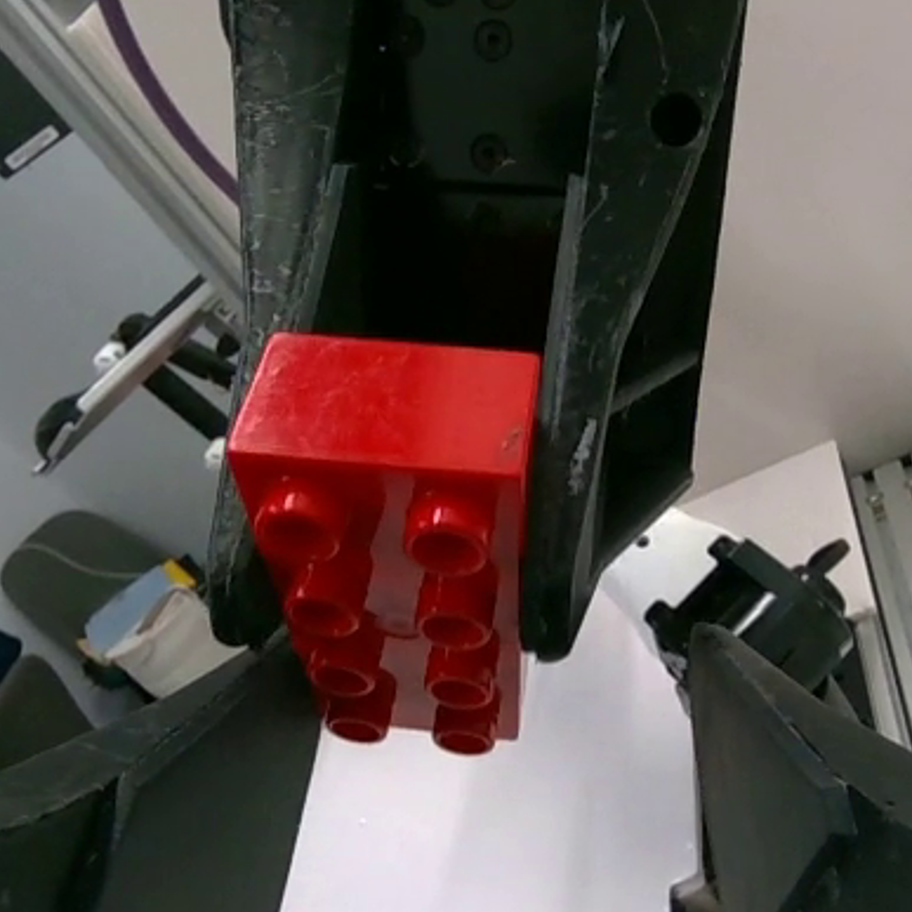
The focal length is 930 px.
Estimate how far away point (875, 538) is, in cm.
64.0
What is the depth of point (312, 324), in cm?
12.0
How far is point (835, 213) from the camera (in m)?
0.621
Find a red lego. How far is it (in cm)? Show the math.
Position in the image: (380, 453)
Endpoints: (255, 536), (518, 551)
Size in the image = sqrt((518 - 255)**2 + (551 - 536)**2) = 263 px
Real size ~ 2.8 cm
Depth = focal length * real size / size in the image = 930 * 2.8 / 263 = 9.9 cm
